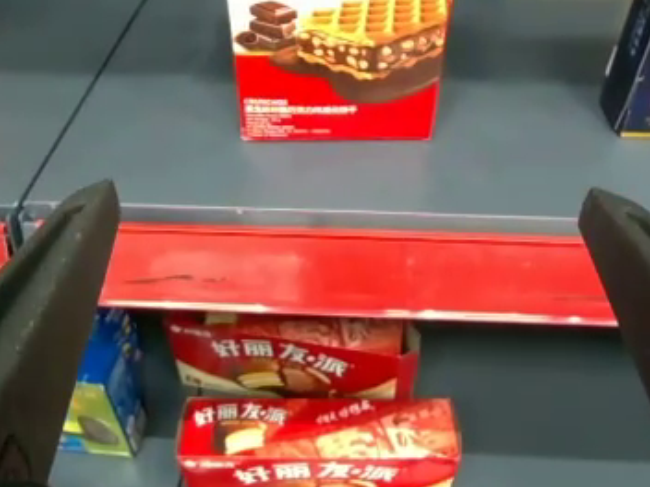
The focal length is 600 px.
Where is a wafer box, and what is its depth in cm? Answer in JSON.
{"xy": [338, 10], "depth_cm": 25.8}
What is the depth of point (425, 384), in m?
0.64
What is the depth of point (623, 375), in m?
0.65
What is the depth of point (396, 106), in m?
0.29
